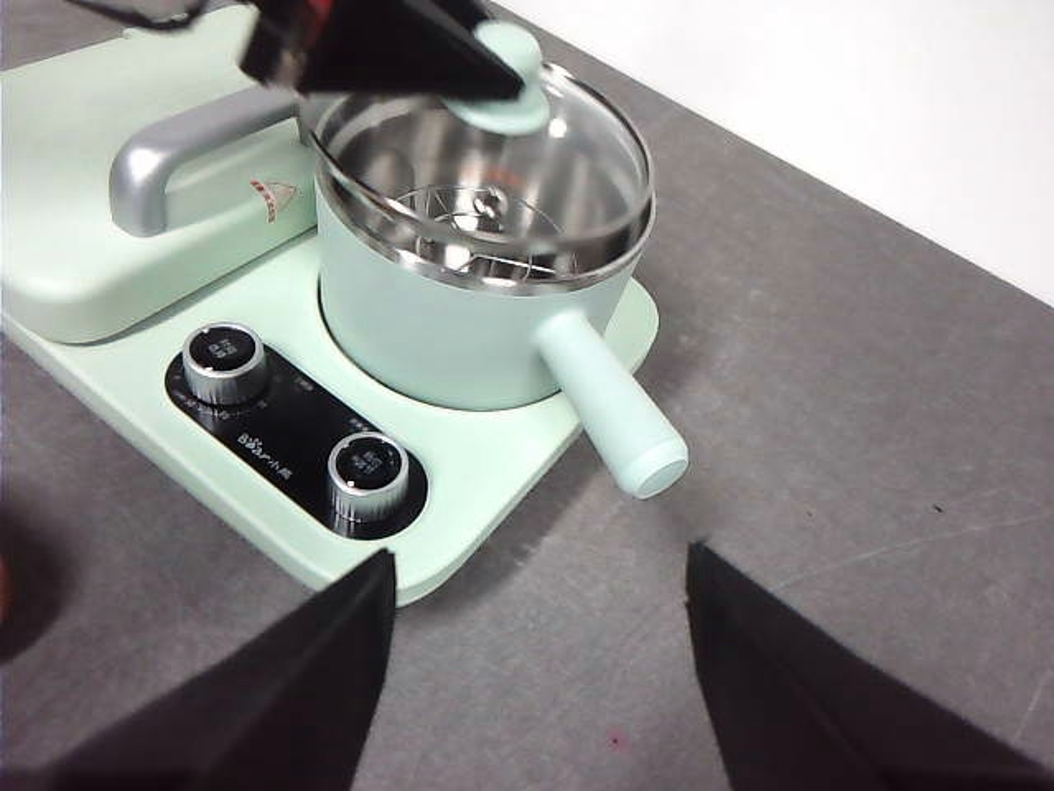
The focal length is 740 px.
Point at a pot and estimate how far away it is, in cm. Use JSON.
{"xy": [422, 262], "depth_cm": 29.8}
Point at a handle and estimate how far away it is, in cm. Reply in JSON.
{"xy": [643, 449], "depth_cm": 28.4}
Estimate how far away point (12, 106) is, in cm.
37.5
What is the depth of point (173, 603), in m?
0.329
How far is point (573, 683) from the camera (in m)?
0.347
